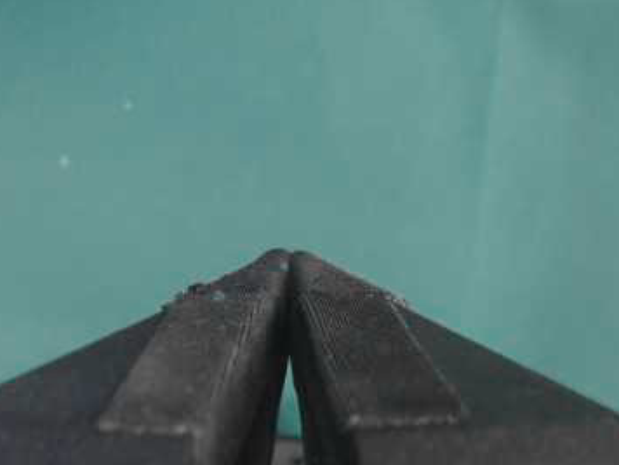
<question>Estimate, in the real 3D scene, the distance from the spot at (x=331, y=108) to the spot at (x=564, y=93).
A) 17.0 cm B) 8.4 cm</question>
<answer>B</answer>
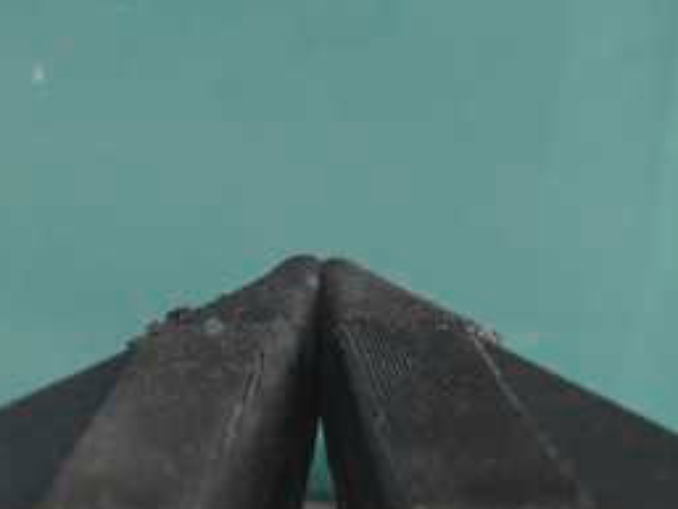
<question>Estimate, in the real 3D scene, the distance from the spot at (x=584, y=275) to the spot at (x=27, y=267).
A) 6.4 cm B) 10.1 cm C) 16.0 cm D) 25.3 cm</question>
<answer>B</answer>
